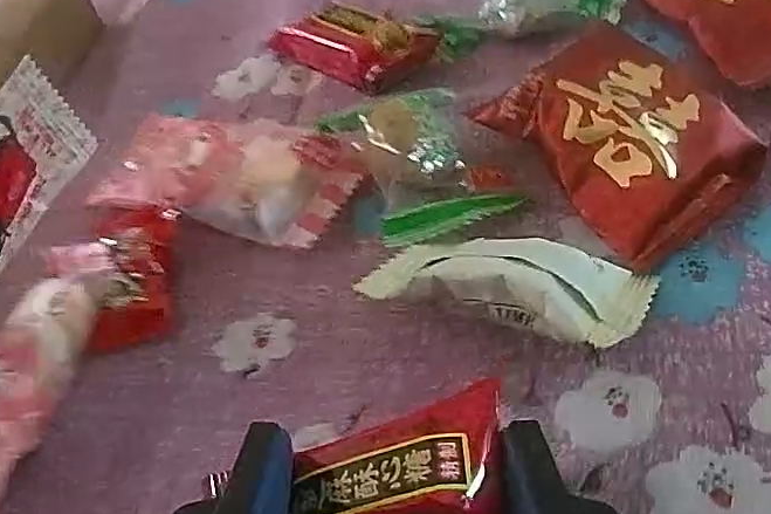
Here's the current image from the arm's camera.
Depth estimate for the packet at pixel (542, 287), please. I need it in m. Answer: 0.145 meters
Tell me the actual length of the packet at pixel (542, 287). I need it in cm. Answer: 5.7 centimeters
